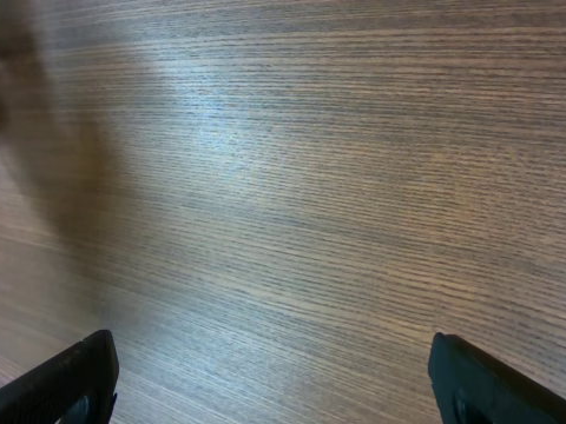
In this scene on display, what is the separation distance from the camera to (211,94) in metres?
0.22

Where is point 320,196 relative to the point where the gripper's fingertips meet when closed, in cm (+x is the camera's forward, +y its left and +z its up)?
(10.4, -2.0, 4.3)

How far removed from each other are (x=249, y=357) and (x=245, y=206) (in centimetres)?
9.3

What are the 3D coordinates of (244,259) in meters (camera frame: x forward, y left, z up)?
(0.225, 0.023, -0.028)

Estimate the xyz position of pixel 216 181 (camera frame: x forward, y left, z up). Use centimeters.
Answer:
(22.6, 3.9, 1.8)

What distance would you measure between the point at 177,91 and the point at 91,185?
10.2 cm

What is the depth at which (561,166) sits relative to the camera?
153 millimetres

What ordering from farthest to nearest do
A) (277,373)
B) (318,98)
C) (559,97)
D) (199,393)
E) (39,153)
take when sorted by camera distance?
1. (39,153)
2. (199,393)
3. (277,373)
4. (318,98)
5. (559,97)

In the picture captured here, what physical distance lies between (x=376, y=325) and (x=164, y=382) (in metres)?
0.16

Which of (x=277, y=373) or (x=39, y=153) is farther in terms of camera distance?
(x=39, y=153)

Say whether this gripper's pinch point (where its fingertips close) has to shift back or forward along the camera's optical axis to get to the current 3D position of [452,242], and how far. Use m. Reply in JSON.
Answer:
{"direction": "forward", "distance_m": 0.080}

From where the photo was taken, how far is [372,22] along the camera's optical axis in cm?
17.7

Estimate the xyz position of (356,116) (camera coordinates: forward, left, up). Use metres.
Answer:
(0.186, -0.036, 0.047)

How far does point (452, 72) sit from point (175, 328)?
0.22m

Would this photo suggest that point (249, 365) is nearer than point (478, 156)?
No

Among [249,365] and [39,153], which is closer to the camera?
[249,365]

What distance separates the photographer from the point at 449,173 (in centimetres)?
17.1

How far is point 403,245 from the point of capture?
0.604ft

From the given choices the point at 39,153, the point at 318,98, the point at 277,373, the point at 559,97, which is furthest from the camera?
the point at 39,153

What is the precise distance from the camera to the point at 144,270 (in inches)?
10.30

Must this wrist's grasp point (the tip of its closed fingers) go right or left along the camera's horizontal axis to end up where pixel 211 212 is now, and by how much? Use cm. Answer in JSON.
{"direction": "left", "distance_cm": 4.3}

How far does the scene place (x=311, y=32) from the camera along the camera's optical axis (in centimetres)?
18.9

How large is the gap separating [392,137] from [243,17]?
4.09 inches

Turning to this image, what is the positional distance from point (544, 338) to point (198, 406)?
0.21 metres

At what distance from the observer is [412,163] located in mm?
177

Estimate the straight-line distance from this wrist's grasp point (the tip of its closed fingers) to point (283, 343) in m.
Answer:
0.13

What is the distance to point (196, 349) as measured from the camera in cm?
25.1
